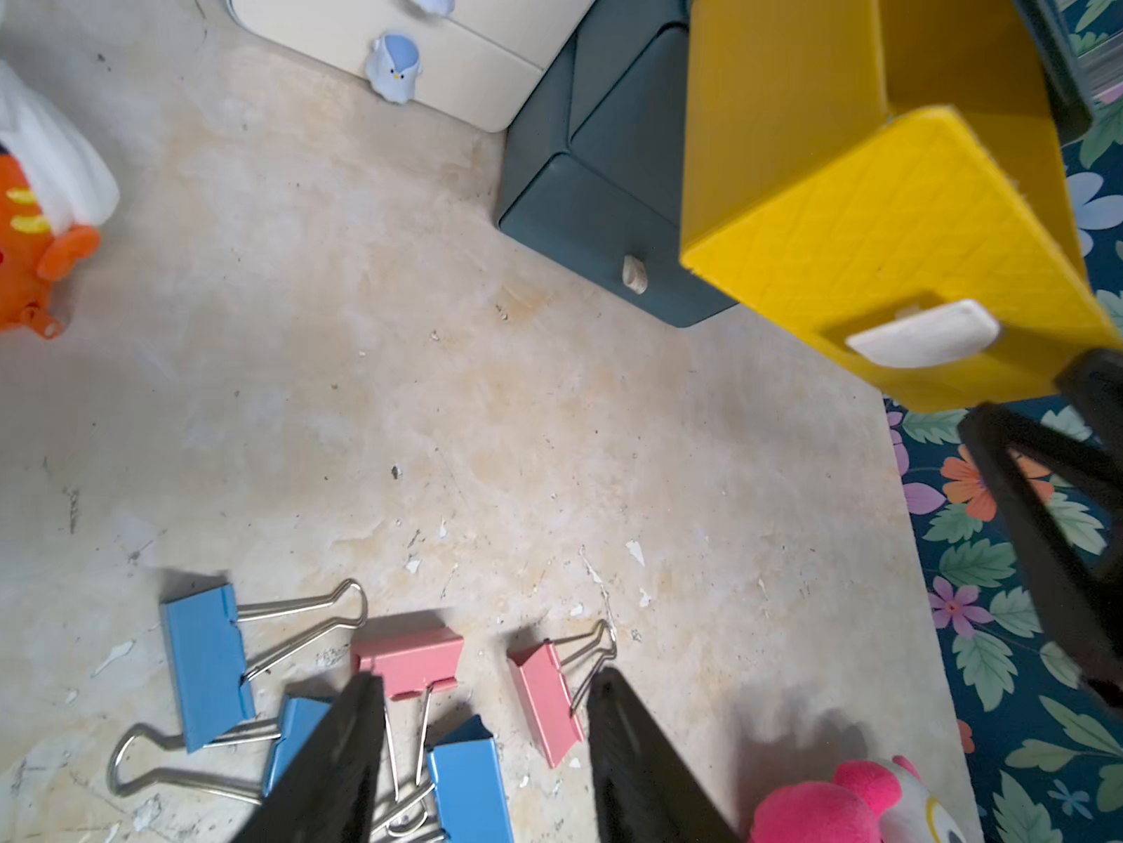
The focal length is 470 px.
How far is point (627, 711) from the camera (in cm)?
8.2
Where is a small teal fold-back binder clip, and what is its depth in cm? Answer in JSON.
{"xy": [204, 619], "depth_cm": 18.7}
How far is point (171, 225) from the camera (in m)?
0.222
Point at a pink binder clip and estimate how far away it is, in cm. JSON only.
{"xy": [537, 665], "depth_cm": 25.1}
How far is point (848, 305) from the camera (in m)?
0.161
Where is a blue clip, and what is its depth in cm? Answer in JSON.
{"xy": [467, 774], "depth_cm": 21.7}
